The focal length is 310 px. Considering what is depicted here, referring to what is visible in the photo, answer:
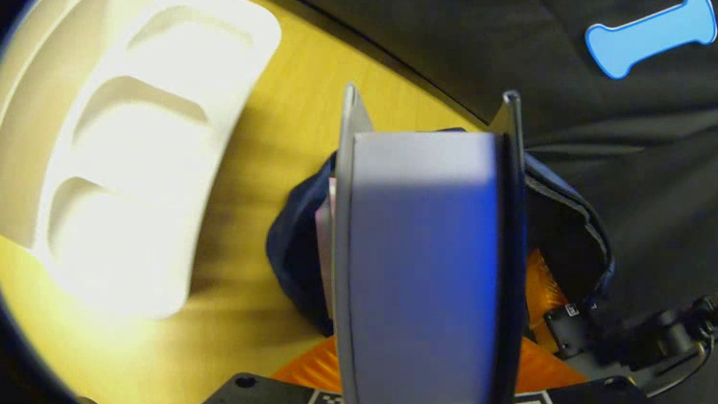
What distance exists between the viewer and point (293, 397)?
72mm

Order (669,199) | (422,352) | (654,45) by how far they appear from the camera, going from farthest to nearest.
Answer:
(669,199) → (654,45) → (422,352)

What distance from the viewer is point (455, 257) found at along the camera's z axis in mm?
72

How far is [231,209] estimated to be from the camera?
0.34m

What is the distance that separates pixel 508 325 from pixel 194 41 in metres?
0.25

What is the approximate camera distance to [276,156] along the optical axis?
39.1cm

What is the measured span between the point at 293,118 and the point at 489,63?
33.0 centimetres

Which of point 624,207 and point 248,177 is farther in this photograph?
point 624,207

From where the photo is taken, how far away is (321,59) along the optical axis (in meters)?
0.44

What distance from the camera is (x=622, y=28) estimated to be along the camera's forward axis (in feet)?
0.83

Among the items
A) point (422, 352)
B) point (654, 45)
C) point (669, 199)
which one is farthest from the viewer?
point (669, 199)

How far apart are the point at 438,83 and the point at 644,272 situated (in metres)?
0.82

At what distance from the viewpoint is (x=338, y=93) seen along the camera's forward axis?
0.46 metres

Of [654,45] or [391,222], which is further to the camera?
[654,45]

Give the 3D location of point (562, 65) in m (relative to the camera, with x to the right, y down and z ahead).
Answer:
(0.325, -0.259, 0.375)

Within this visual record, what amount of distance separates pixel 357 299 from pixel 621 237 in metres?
0.78

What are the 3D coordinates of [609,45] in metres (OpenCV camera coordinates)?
(0.371, -0.280, 0.295)

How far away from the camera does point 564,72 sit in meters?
0.39

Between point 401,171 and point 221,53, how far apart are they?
187mm

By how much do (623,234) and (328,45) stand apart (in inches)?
31.29

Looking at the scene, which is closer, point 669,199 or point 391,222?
point 391,222

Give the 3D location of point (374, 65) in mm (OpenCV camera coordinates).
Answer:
(17, -269, 489)

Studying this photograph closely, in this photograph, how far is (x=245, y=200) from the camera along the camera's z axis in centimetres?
35.4
